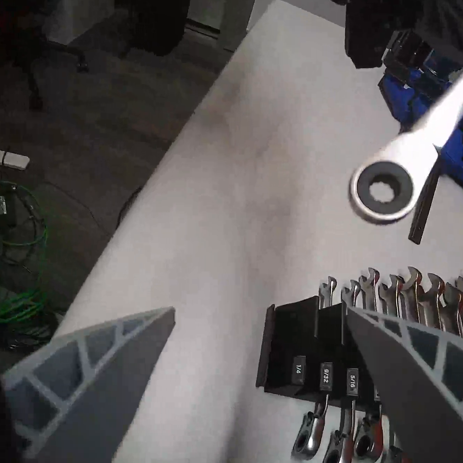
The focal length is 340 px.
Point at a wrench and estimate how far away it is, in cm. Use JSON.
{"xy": [306, 446], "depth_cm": 17.9}
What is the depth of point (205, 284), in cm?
23.7
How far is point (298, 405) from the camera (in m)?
0.206
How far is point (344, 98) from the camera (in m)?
0.471
